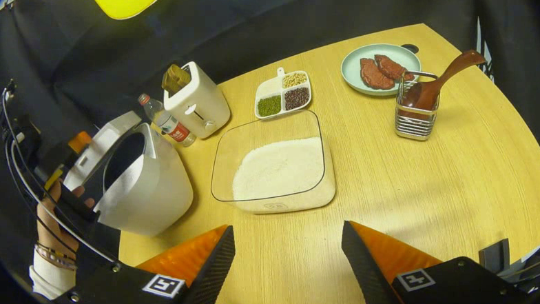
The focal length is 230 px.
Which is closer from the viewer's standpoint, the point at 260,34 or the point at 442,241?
the point at 442,241

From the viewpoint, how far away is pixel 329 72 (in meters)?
0.54

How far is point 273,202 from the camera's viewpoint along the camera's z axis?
1.116 ft

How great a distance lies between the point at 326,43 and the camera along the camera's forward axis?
69.2cm

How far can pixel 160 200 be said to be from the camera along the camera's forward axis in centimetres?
40.6

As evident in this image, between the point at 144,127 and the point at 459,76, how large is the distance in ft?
2.61

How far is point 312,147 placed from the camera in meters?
0.42

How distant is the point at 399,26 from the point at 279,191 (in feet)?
2.58

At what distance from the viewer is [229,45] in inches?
27.21

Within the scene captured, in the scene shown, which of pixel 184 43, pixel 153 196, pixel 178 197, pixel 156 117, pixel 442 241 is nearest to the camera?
pixel 442 241

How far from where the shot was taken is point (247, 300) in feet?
1.04

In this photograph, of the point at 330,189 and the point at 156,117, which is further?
the point at 156,117

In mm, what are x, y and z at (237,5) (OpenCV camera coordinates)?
(-114, -531, 566)

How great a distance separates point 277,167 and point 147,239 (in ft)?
1.51

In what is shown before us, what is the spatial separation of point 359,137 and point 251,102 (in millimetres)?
338

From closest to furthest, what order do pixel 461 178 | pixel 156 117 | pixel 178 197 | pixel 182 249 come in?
1. pixel 182 249
2. pixel 461 178
3. pixel 178 197
4. pixel 156 117

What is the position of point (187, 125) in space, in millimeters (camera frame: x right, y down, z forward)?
(-226, -77, 569)

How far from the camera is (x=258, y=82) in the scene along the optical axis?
0.66m

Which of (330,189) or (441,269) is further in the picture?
(330,189)

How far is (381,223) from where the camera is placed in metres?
0.30

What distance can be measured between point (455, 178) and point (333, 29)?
664 mm

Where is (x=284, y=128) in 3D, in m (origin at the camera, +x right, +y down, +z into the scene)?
(0.029, -0.051, 0.427)

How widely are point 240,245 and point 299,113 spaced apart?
11.95 inches
